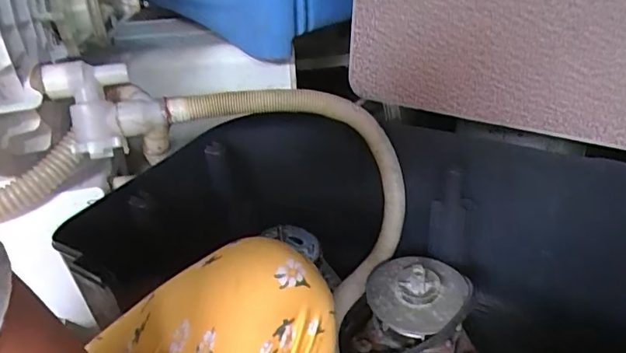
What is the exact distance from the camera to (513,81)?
26.99 inches

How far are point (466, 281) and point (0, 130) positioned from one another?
62.8 centimetres

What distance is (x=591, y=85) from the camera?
0.633 metres

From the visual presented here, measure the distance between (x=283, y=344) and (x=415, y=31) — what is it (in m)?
0.518

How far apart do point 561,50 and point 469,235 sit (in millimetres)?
276

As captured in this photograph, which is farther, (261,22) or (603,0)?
(261,22)

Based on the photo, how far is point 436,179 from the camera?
681 mm

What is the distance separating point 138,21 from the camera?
1.045m

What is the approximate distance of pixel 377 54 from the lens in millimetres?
770

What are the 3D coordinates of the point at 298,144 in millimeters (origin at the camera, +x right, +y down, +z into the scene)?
(-21, -48, 730)

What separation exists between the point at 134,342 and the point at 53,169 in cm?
36.7

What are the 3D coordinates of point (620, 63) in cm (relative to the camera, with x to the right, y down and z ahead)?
(38.2, -14.0, 61.1)

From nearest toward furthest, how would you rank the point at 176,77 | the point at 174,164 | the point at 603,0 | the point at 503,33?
the point at 603,0 < the point at 503,33 < the point at 174,164 < the point at 176,77

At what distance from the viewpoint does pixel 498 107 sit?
0.709 metres

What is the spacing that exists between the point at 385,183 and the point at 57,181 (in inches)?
17.98

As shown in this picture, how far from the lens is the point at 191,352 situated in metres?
0.347

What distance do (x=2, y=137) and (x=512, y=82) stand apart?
0.680 m

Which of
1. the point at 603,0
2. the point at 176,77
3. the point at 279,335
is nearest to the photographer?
the point at 279,335

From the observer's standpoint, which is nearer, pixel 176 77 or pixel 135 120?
pixel 135 120

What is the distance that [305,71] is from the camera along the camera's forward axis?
3.976ft

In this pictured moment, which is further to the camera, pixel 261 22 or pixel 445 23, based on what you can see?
pixel 261 22

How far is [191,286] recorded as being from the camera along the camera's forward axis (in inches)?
14.99

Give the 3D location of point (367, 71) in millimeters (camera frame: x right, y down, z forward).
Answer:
(87, -168, 785)
